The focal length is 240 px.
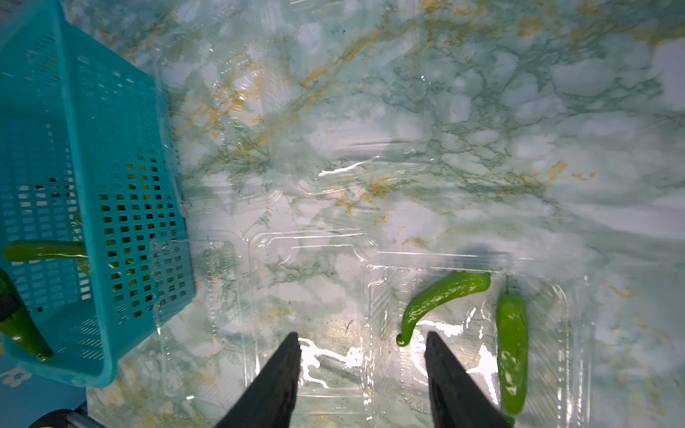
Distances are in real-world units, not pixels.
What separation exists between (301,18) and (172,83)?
20.1cm

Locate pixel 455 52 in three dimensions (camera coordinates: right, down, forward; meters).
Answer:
(0.085, -0.123, 0.200)

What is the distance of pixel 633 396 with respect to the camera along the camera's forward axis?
0.171 m

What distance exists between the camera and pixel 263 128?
268 mm

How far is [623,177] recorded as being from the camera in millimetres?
167

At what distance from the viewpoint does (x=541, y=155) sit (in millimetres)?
183

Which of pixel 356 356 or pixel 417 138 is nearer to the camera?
pixel 417 138

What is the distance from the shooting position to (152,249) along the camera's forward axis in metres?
0.276

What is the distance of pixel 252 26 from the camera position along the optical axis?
268 mm

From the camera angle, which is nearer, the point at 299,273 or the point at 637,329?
the point at 637,329

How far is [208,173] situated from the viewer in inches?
11.81

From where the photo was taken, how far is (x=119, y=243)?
0.796 feet

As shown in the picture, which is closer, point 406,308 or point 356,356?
point 406,308

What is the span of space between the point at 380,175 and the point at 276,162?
0.119 metres

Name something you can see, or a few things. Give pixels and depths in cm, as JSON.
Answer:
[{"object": "container", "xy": [571, 326], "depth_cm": 18.2}]

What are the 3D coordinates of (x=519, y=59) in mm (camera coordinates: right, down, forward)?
(128, -109, 185)

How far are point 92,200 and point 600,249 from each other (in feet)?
1.407

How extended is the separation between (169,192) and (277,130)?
17.5 centimetres
